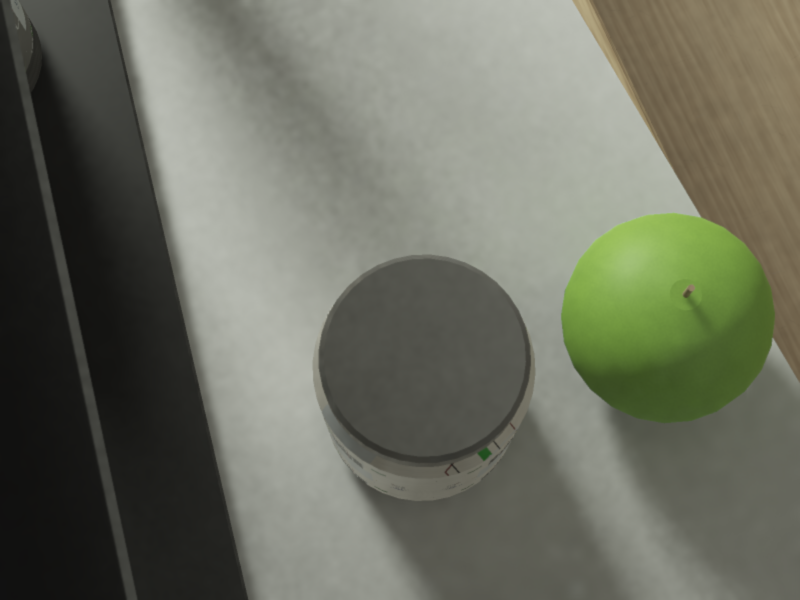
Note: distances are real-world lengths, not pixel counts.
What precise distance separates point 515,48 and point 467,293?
0.177 meters

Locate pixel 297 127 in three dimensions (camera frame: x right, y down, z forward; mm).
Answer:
(-45, -75, 603)

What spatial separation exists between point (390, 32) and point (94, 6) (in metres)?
0.129

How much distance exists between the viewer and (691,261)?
0.511m

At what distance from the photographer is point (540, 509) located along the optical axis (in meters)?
0.563

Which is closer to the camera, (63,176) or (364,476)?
(364,476)

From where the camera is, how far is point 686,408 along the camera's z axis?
52.1 cm

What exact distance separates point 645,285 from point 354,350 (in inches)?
4.53

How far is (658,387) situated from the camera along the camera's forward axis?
1.682ft

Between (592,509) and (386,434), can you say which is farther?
(592,509)

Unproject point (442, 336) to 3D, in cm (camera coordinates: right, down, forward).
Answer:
(1.4, 1.2, 47.1)

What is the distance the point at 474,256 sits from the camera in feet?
1.931

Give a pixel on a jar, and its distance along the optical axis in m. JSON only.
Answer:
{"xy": [423, 376], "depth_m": 0.468}

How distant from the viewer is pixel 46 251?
322 mm

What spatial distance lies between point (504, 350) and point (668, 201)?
0.159 m

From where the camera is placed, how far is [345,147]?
0.600 metres

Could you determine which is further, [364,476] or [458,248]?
[458,248]

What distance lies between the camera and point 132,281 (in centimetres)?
57.4
